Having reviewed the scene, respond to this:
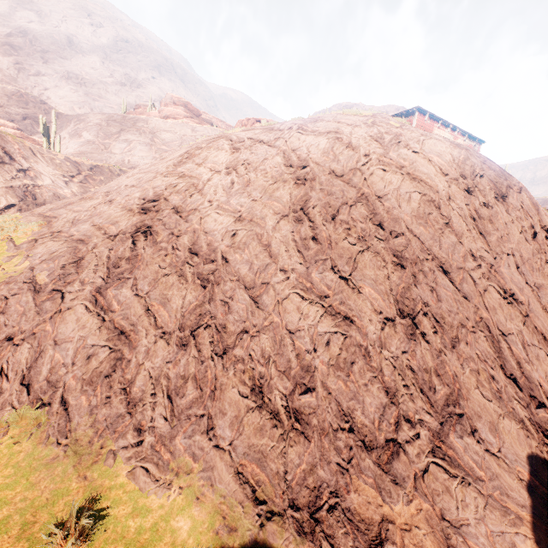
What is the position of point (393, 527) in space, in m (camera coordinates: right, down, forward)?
(1.52, 3.22, 3.49)

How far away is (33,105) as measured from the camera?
4991 centimetres

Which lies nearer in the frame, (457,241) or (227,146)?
(457,241)

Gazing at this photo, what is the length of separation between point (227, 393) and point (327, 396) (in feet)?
5.49

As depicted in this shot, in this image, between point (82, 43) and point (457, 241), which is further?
point (82, 43)

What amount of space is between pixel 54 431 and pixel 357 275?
19.5 feet

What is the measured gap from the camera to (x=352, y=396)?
4.59 meters

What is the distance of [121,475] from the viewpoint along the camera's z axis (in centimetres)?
372

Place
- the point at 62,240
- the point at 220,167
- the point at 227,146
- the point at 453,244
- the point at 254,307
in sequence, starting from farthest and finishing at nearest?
1. the point at 227,146
2. the point at 220,167
3. the point at 62,240
4. the point at 453,244
5. the point at 254,307

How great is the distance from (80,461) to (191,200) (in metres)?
6.24

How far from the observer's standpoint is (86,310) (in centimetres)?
545

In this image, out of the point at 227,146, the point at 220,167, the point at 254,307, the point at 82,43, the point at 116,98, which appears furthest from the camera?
the point at 82,43

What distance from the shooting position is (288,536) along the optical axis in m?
3.27

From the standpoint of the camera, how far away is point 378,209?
680cm

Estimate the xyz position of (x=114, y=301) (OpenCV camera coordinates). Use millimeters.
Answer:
(-3262, 569, 5598)

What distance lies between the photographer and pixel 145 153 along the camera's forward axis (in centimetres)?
4247

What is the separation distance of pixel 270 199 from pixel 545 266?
6842 mm

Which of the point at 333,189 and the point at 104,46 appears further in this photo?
the point at 104,46

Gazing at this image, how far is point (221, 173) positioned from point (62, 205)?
6330 millimetres

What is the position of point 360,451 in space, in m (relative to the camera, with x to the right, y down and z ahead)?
(1.31, 2.70, 4.16)

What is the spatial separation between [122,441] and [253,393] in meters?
2.02

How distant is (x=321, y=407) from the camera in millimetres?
4477

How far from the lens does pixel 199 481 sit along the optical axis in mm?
3709
